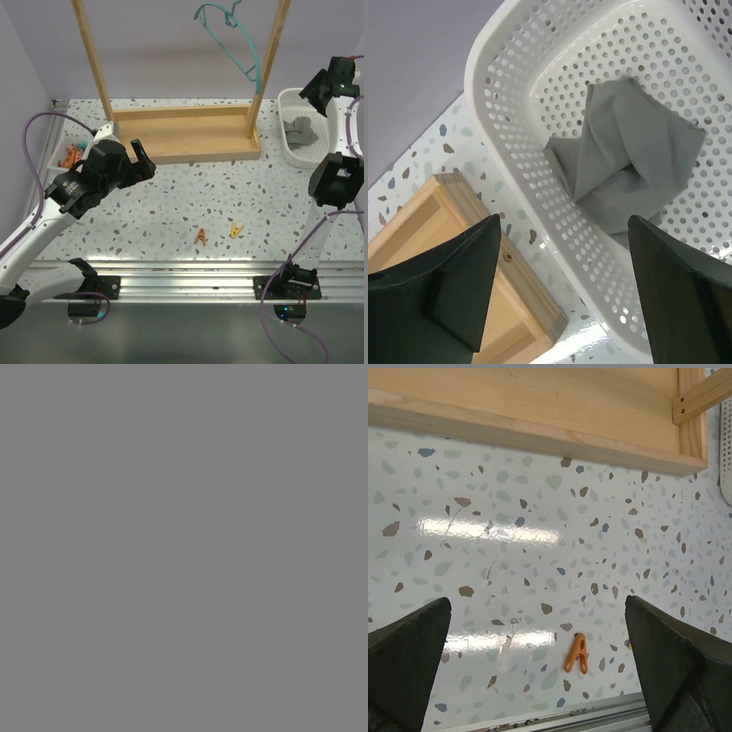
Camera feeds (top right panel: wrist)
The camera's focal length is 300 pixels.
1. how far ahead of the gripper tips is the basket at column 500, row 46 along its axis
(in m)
0.21 m
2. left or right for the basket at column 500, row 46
left
